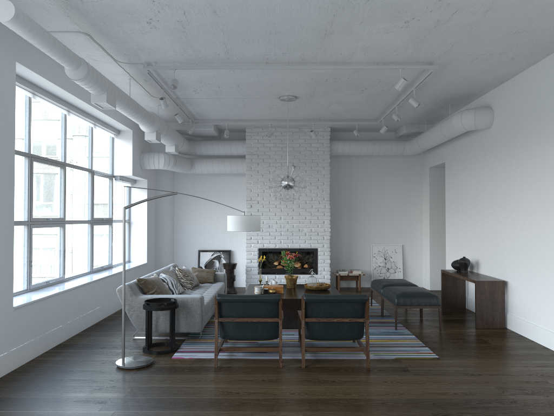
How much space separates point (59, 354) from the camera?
5.04m

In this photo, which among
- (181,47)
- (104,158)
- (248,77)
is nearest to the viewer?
(181,47)

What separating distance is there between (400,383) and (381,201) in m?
6.16

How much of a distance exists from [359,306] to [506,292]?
274 cm

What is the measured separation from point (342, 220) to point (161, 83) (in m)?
4.99

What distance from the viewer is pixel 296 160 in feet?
30.9

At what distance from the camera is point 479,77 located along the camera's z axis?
6108 mm

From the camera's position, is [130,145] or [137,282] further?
[130,145]

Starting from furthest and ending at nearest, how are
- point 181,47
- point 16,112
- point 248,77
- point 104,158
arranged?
1. point 104,158
2. point 16,112
3. point 248,77
4. point 181,47

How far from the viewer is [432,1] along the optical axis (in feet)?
13.1

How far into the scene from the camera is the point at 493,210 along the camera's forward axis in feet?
21.9

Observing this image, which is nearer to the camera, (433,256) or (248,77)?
(248,77)

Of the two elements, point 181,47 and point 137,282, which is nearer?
point 181,47

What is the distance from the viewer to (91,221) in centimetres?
725

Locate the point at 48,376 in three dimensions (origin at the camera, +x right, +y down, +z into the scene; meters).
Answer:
(-2.07, 1.53, 4.36)

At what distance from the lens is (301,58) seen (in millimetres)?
5399

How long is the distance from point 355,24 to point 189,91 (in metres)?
3.08

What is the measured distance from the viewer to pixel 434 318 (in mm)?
6836

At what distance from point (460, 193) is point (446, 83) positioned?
221 centimetres

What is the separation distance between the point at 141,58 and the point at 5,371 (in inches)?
136

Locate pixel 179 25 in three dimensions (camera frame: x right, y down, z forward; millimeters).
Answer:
(-911, -1698, 4474)

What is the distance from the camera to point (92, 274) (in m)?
7.17

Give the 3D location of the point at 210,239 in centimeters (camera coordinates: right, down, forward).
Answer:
(-139, 66, 999)
